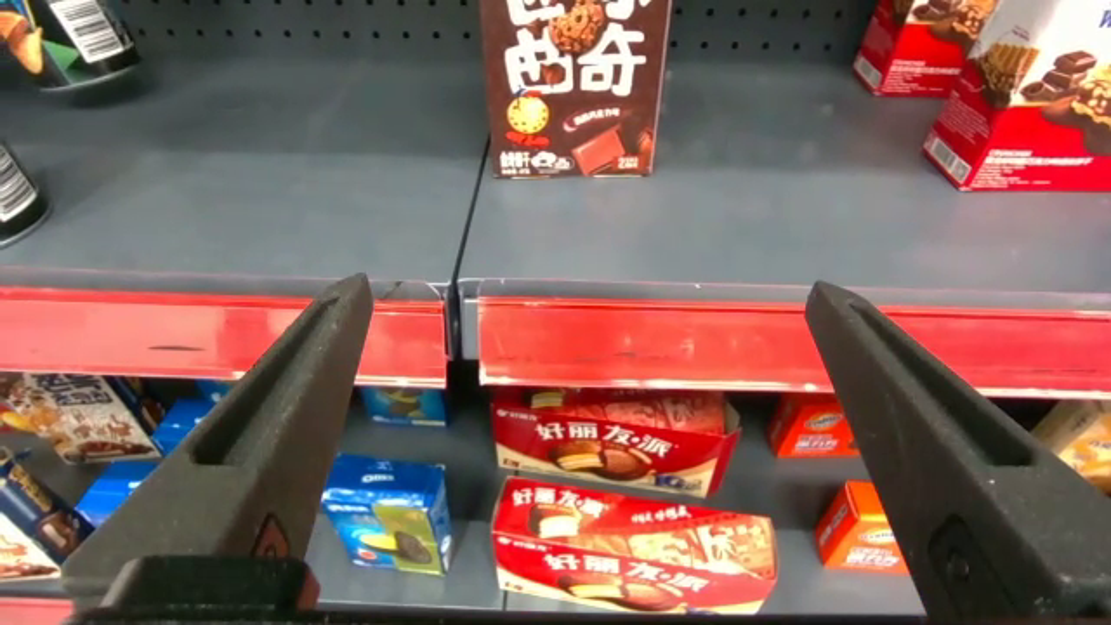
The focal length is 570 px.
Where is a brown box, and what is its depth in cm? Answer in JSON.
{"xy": [577, 51], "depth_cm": 29.9}
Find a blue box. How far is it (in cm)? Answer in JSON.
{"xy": [384, 502], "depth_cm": 49.3}
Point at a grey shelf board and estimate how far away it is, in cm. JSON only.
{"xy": [283, 167], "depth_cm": 34.6}
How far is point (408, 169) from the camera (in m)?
0.348
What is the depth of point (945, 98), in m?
0.428
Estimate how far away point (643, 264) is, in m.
0.280
